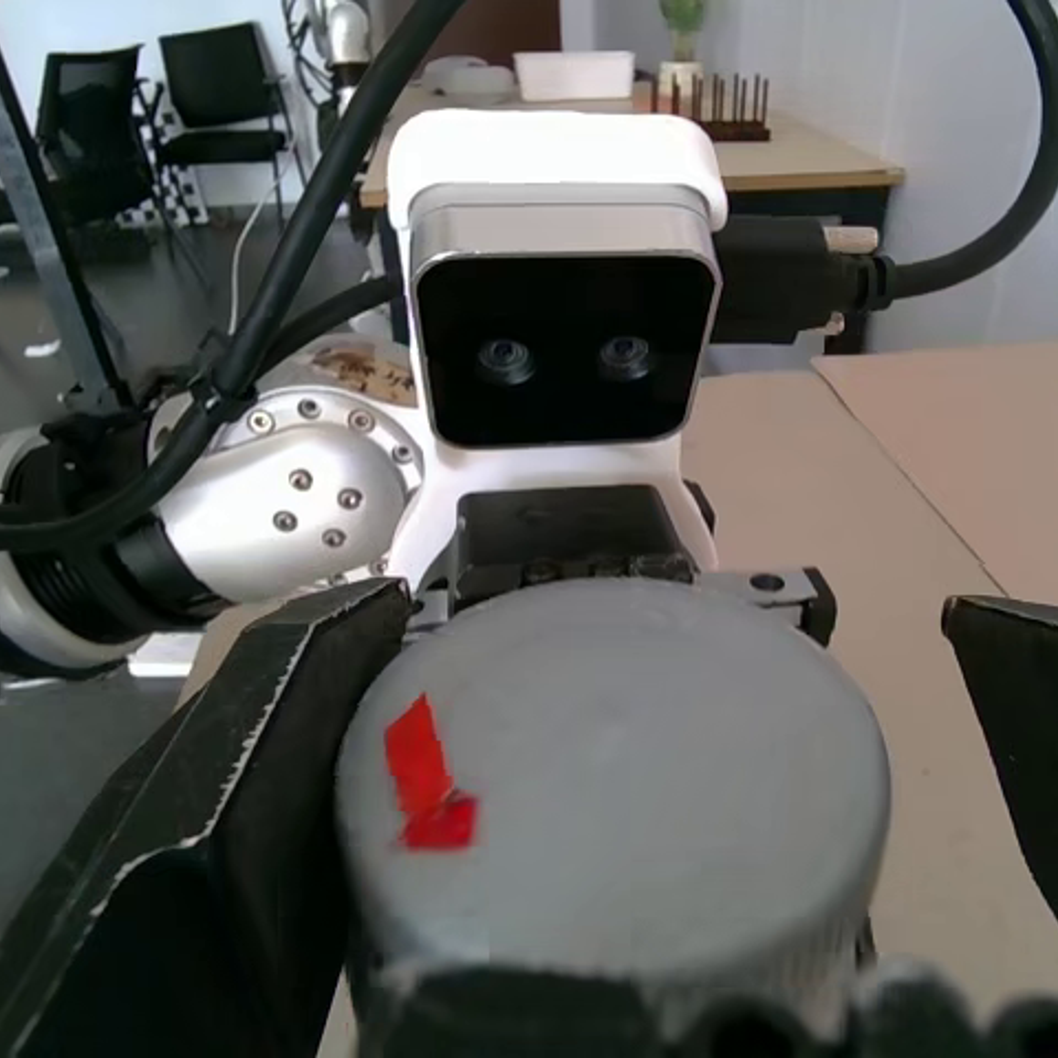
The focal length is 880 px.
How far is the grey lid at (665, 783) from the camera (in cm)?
7.4
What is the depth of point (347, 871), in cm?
6.7
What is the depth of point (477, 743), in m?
0.074
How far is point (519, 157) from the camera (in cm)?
11.7
